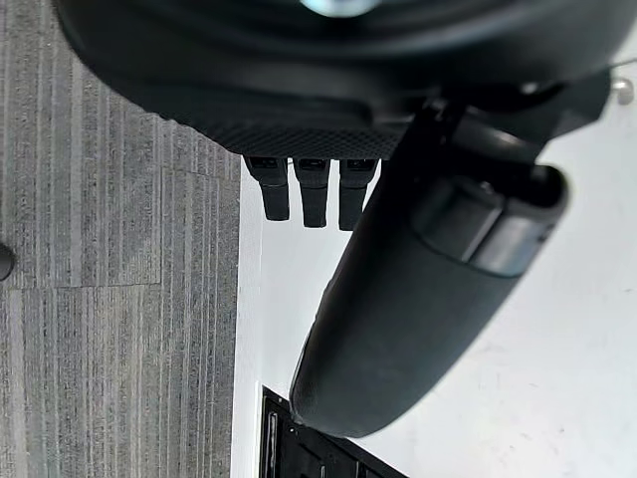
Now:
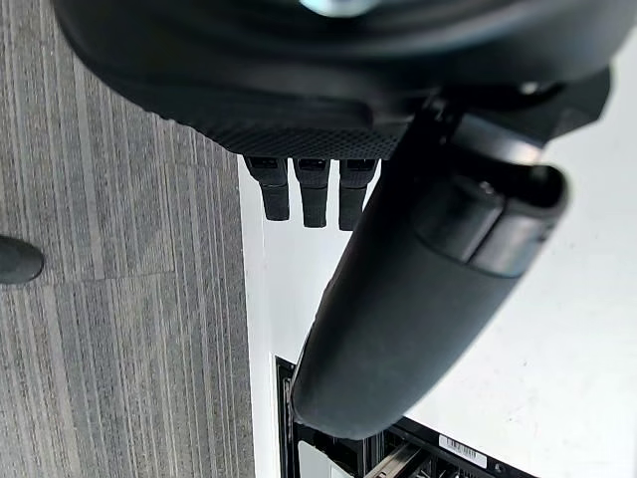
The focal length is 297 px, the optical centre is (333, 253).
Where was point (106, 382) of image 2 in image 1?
[70, 403]
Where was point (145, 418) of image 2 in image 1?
[110, 447]
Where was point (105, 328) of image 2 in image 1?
[75, 341]
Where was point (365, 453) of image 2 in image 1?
out of view
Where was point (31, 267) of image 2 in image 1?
[1, 268]
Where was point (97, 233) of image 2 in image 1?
[78, 236]
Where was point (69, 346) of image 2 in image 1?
[32, 359]
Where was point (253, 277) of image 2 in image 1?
[245, 295]
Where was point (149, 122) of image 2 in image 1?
[149, 125]
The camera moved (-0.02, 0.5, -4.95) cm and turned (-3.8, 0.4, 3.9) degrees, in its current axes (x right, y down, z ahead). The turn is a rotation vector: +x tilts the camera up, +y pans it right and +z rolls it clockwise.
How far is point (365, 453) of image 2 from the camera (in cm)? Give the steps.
In image 1: out of view, so can't triangulate
Depth: about 47.7 cm
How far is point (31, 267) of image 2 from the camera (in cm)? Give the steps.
In image 1: (1, 268)
Lens distortion: too large to triangulate
Depth: about 45.3 cm
